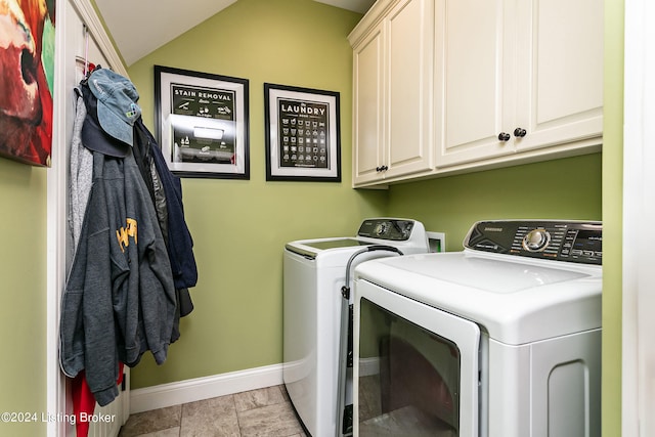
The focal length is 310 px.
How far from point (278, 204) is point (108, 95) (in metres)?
1.20

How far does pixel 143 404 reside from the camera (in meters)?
1.86

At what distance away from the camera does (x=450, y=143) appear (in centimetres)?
138

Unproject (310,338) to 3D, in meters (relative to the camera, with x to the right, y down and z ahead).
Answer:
(-0.09, 0.62, 1.57)

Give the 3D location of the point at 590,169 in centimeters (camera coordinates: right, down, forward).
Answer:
(98, -18, 114)

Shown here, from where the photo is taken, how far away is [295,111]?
218 centimetres

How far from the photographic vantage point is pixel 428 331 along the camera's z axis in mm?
794

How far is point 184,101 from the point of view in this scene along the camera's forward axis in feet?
6.31

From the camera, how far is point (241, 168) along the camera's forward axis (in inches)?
80.7

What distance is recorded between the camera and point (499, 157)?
3.86 ft

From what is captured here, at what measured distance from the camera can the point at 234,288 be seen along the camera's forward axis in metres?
2.07

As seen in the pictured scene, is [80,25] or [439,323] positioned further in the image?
[80,25]

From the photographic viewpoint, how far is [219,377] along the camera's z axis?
2.03 m

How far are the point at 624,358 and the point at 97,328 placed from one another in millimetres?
1357

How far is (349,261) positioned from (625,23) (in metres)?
1.15

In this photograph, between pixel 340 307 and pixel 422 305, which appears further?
pixel 340 307

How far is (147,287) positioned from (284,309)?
3.71ft

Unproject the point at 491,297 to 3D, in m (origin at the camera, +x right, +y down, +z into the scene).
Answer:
(0.37, 0.18, 0.69)

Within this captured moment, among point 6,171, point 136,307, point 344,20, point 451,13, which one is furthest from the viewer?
point 344,20

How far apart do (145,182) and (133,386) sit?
1.37 metres

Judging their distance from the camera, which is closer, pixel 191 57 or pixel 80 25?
pixel 80 25

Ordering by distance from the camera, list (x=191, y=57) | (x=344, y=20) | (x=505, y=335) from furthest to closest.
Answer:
(x=344, y=20) > (x=191, y=57) > (x=505, y=335)

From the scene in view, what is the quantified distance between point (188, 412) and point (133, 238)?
135cm
